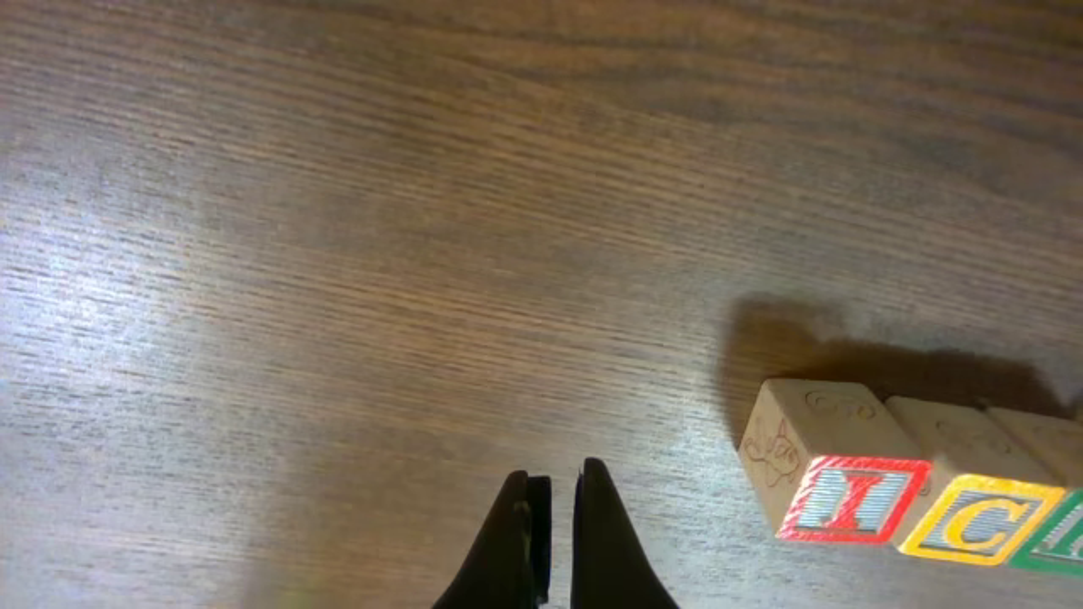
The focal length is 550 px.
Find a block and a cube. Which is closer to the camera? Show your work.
Block: at (836, 467), depth ≈ 12.8 cm
Cube: at (1051, 437), depth ≈ 15.0 cm
Depths: 12.8 < 15.0
Closer to the camera: block
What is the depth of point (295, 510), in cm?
17.5
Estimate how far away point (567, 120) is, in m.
0.12
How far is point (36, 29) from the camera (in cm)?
10.9
